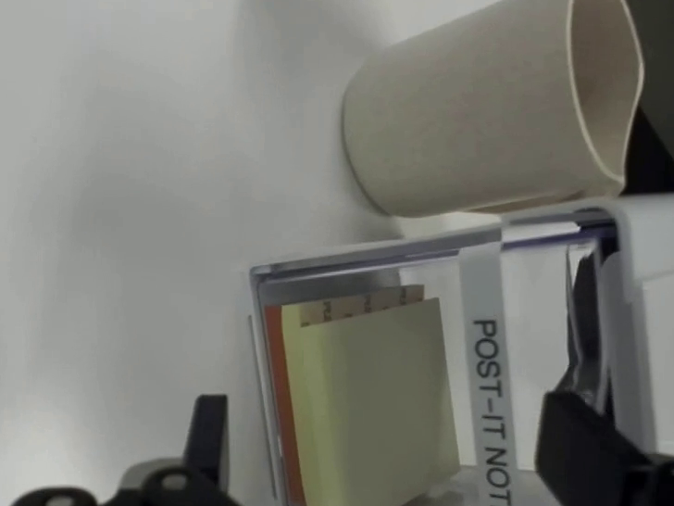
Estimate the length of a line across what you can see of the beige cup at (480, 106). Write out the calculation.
Physical span ≈ 12.4 cm
Edges: (343, 126), (641, 84)
Span in pixels = sqrt((641 - 343)^2 + (126 - 84)^2) = 301 px
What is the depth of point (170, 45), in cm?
23.9
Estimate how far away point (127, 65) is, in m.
0.226
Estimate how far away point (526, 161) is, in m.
0.255
